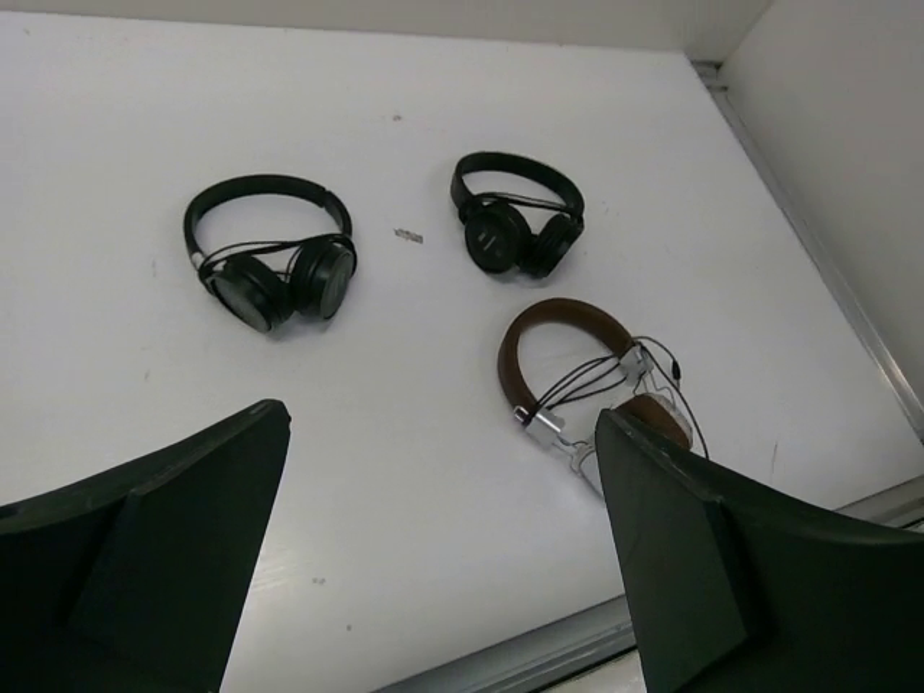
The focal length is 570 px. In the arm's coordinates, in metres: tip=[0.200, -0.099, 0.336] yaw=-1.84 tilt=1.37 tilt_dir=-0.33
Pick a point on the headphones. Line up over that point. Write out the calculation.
Headphones: at (262, 295)
Spot straight below the gripper: (331, 563)
Offset right in the image ≈ -0.081 m
Offset up in the image ≈ 0.187 m
Image right, in the arm's axes = (cos(yaw), sin(yaw)) = (cos(-1.84), sin(-1.84)) = (-0.266, -0.964)
Image up, in the arm's axes = (-sin(yaw), cos(yaw)) = (0.964, -0.266)
Move = offset right × image right + offset up × image up = -0.081 × (-0.266, -0.964) + 0.187 × (0.964, -0.266) = (0.202, 0.028) m
Goal = tip + move = (0.200, -0.099) + (0.202, 0.028) = (0.402, -0.071) m
Distance to move = √(0.202² + 0.028²) = 0.204 m
Lined up to begin with (within 0.02 m)? 0.204 ≥ 0.02, so no
